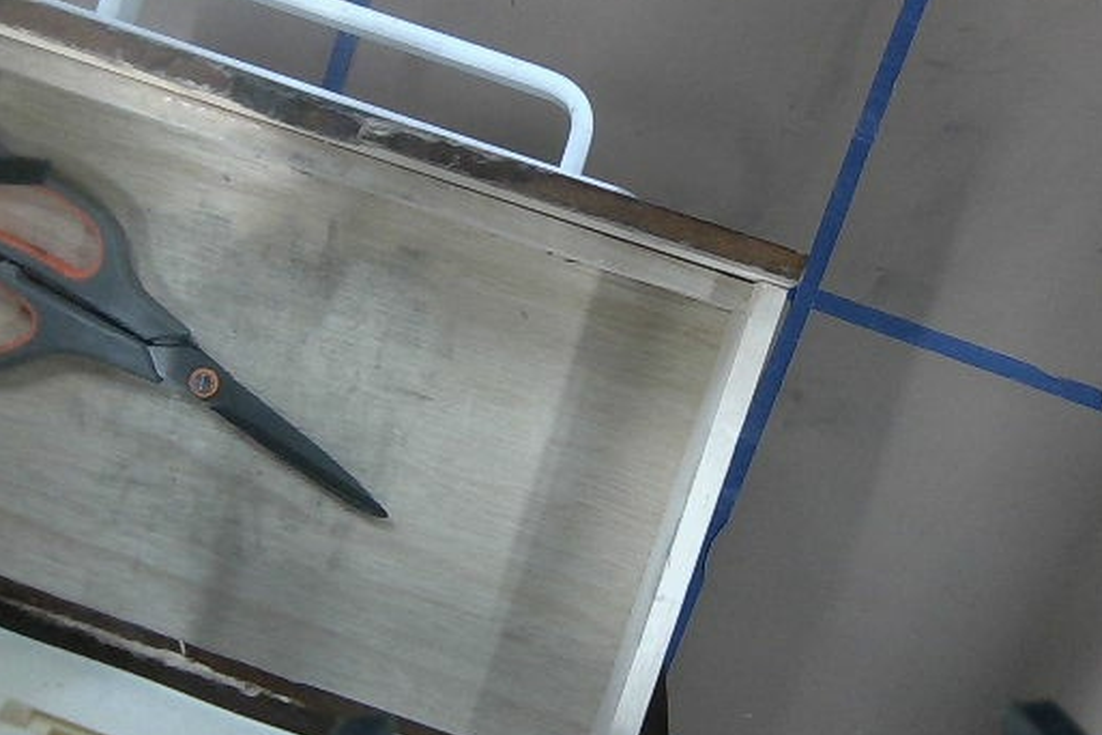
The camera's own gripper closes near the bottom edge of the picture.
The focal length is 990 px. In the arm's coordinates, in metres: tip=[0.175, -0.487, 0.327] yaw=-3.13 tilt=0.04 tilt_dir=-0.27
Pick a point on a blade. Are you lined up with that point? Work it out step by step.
Blade: at (187, 364)
Spot straight below the gripper: (675, 491)
Error right in the image ~ -0.178 m
Error up in the image ~ 0.044 m
Image right, in the arm's axes = (cos(yaw), sin(yaw)) = (cos(-3.13), sin(-3.13)) = (-1.000, -0.012)
Image up, in the arm's axes = (-sin(yaw), cos(yaw)) = (0.012, -1.000)
Move = error right * image right + error up * image up = -0.178 * (-1.000, -0.012) + 0.044 * (0.012, -1.000) = (0.179, -0.042) m
New position = tip + move = (0.175, -0.487) + (0.179, -0.042) = (0.354, -0.529) m
Distance to move = sqrt(0.179**2 + (-0.042)**2) = 0.184 m
Lined up (within 0.02 m)? 0.184 >= 0.02, so no
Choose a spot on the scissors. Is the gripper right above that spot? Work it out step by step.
Scissors: at (52, 286)
Spot straight below the gripper: (675, 491)
Error right in the image ~ -0.224 m
Error up in the image ~ 0.074 m
Image right, in the arm's axes = (cos(yaw), sin(yaw)) = (cos(-3.13), sin(-3.13)) = (-1.000, -0.012)
Image up, in the arm's axes = (-sin(yaw), cos(yaw)) = (0.012, -1.000)
Move = error right * image right + error up * image up = -0.224 * (-1.000, -0.012) + 0.074 * (0.012, -1.000) = (0.225, -0.071) m
New position = tip + move = (0.175, -0.487) + (0.225, -0.071) = (0.400, -0.558) m
Distance to move = sqrt(0.225**2 + (-0.071)**2) = 0.236 m
Lined up (within 0.02 m)? 0.236 >= 0.02, so no
